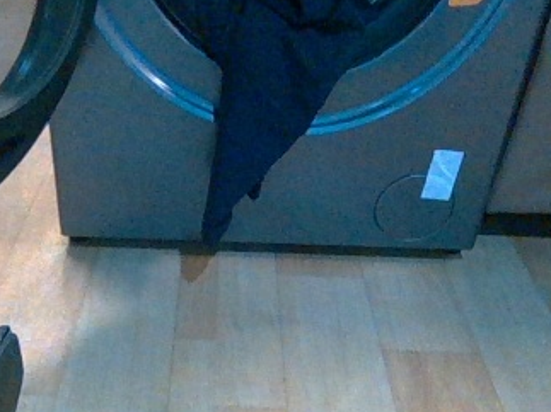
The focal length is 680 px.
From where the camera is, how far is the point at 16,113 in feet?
2.538

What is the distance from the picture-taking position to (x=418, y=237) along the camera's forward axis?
1.052 meters

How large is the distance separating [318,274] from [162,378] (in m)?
0.301

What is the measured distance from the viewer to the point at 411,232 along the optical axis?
104.7 cm

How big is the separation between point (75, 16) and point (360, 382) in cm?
55.5

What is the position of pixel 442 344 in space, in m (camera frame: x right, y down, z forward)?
(0.221, 0.185, 0.913)

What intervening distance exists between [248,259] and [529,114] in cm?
44.9

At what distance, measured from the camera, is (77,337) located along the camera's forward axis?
0.848 m

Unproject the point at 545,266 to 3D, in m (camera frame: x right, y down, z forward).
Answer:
(0.419, 0.095, 1.086)

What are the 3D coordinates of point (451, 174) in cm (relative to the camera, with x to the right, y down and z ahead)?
(24.9, -4.4, 99.1)

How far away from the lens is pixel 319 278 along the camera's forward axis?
1004 millimetres

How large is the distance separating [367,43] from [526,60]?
206 mm

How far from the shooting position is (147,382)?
80.4 centimetres

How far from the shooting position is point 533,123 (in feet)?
3.241

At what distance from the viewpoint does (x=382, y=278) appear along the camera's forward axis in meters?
1.020

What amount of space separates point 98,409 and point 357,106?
51.0 cm

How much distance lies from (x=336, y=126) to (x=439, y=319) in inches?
11.87

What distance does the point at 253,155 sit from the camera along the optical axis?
91.0cm
